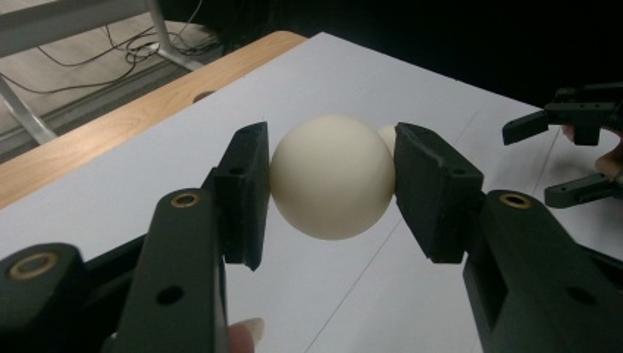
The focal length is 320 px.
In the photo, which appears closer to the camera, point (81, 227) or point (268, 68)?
point (81, 227)

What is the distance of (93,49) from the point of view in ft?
6.68

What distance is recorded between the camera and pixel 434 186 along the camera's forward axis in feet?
0.28

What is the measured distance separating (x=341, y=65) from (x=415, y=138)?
43.6 cm

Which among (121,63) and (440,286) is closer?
(440,286)

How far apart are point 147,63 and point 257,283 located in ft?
6.74

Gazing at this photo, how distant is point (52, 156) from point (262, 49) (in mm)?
369

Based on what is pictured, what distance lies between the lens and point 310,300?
24.6 cm

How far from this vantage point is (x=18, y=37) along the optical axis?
136.0 centimetres

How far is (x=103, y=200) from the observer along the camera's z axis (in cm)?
31.0

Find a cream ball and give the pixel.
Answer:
(331,177)

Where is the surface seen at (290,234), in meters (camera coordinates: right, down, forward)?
(-0.019, 0.052, 0.288)

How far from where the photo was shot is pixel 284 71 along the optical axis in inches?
19.29

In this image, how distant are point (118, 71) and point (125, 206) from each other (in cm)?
193.1

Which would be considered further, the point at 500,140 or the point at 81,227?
the point at 500,140

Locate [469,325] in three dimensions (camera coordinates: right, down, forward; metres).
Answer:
(0.118, 0.111, 0.235)

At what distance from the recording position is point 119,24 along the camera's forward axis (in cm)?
230.1

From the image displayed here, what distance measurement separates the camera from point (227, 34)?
1.95 m
